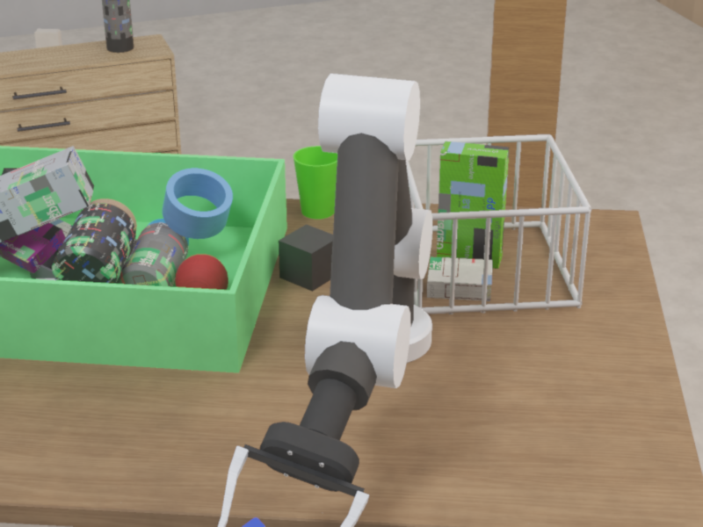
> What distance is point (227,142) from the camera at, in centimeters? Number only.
421
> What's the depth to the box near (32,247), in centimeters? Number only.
186
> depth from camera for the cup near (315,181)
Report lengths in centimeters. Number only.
202
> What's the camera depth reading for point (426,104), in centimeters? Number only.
449
